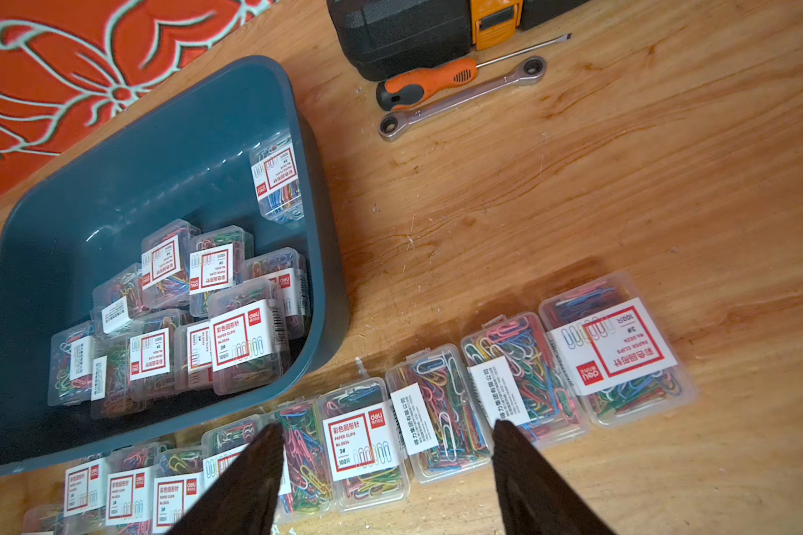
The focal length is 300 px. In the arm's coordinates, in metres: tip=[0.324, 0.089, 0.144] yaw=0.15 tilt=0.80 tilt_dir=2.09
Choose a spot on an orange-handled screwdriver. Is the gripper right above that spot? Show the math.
Orange-handled screwdriver: pixel (428, 79)
Going straight down, the gripper lands at: (449, 397)
Gap right in the image ≈ -0.006 m
Gap up in the image ≈ 0.227 m
Image right, in the arm's axes = (cos(yaw), sin(yaw)) = (cos(0.15), sin(0.15)) = (0.989, 0.149)
Image up, in the arm's axes = (-sin(yaw), cos(yaw)) = (-0.149, 0.989)
Move = gap right * image right + gap up * image up = -0.006 * (0.989, 0.149) + 0.227 * (-0.149, 0.989) = (-0.040, 0.224) m
New position = tip + move = (0.324, 0.089) + (-0.040, 0.224) = (0.284, 0.313) m
Length of the move = sqrt((-0.040)^2 + 0.224^2) = 0.228 m
Lined up (within 0.02 m)? 0.228 >= 0.02, so no
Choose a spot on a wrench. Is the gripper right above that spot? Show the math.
Wrench: pixel (462, 95)
Going straight down, the gripper lands at: (449, 397)
Gap right in the image ≈ 0.019 m
Gap up in the image ≈ 0.219 m
Image right, in the arm's axes = (cos(yaw), sin(yaw)) = (cos(0.15), sin(0.15)) = (0.989, 0.149)
Image up, in the arm's axes = (-sin(yaw), cos(yaw)) = (-0.149, 0.989)
Move = gap right * image right + gap up * image up = 0.019 * (0.989, 0.149) + 0.219 * (-0.149, 0.989) = (-0.014, 0.219) m
New position = tip + move = (0.324, 0.089) + (-0.014, 0.219) = (0.310, 0.308) m
Length of the move = sqrt((-0.014)^2 + 0.219^2) = 0.219 m
Lined up (within 0.02 m)? 0.219 >= 0.02, so no
